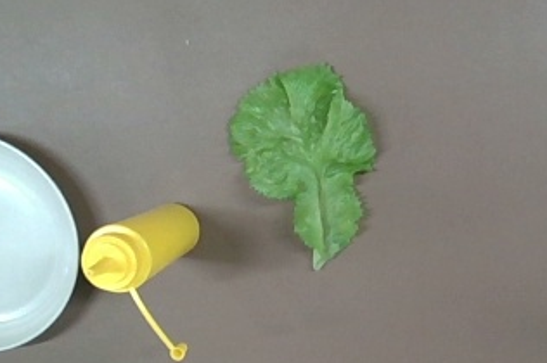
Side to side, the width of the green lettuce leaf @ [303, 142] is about 4 inches.
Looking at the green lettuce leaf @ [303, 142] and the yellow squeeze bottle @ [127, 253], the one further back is the green lettuce leaf.
